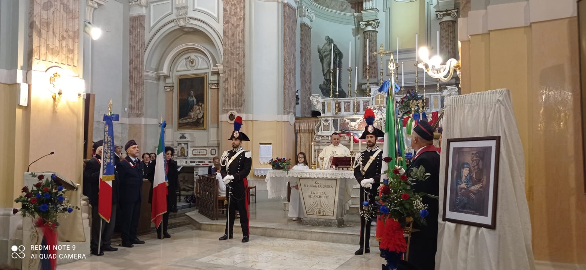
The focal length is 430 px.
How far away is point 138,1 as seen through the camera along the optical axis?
1547 cm

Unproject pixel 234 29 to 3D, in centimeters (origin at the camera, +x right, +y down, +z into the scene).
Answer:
(-186, -337, 1366)

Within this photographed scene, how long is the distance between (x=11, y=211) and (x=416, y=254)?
5308mm

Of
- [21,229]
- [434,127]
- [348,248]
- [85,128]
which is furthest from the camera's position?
[85,128]

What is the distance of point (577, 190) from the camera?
13.2ft

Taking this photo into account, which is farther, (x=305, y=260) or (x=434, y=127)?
(x=305, y=260)

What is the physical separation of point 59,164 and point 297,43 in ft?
35.8

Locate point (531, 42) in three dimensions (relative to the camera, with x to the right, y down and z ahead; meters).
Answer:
(2.44, -0.95, 4.41)

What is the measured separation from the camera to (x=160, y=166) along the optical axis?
801cm

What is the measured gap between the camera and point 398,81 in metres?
16.7

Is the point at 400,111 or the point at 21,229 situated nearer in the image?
the point at 21,229

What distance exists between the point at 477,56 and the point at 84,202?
593cm

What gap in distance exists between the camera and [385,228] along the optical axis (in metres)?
3.82

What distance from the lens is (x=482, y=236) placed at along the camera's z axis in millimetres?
3320

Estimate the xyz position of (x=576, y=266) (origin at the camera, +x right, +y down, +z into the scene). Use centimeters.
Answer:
(265, 123, 402)

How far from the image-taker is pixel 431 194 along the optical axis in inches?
155

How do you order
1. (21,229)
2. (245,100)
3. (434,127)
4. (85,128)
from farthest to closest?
(245,100) → (85,128) → (21,229) → (434,127)

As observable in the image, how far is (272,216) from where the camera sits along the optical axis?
9.77 metres

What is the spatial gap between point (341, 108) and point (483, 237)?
10.4m

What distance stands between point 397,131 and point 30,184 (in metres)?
4.70

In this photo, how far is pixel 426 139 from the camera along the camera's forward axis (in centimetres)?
404

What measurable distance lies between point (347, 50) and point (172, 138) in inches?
335

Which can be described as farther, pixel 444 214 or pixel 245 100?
pixel 245 100
